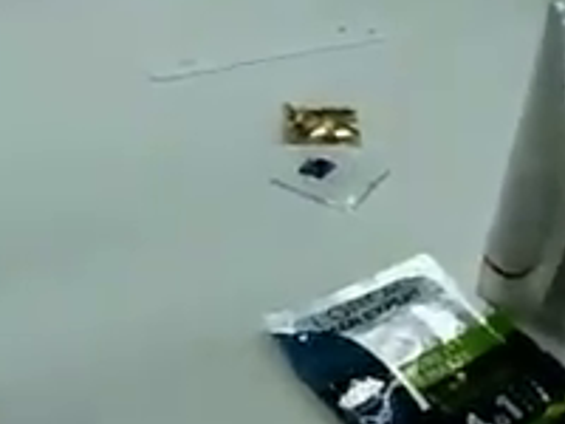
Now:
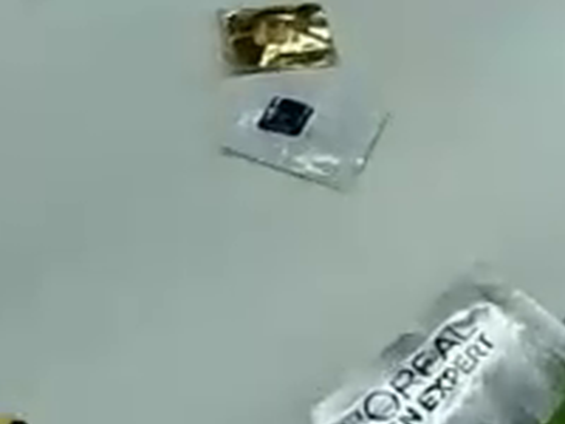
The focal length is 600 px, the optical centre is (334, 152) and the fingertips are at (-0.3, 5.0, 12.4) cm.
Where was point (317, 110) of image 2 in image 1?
[339, 167]
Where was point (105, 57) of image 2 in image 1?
[202, 124]
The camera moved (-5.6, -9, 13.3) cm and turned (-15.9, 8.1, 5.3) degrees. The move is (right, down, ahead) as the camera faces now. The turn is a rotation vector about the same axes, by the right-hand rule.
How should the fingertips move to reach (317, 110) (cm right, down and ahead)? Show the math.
Match in image 1: (339, 167)
Lens distortion: small
Without the rotation = (339, 167) rotated by (15.9, -8.1, -5.3) degrees = (245, 0)
Disparity in y = 0 - 110 = -110 px
Pixels from centre = 0 - 152 = -152 px
Depth = (focal length * move down - pixels from centre * move ahead) / disparity = (600 * (-9) - (-152) * 13.3) / (-110) = (-5400 - (-2021.6)) / (-110) = -3378.4 / (-110) = 30.7 cm
Right of the camera = (x - centre x) * depth / focal length = (317 - 334) * 30.7 / 600 = -0.9 cm
Down from the camera = (y - centre y) * depth / focal length = (110 - 152) * 30.7 / 600 = -2.1 cm
Offset = (right, down, depth) - fingertips = (-0.9, -2.1, 30.7) - (-0.3, 5.0, 12.4) = (-0.6, -7.1, 18.3) cm
Between the fingers? no
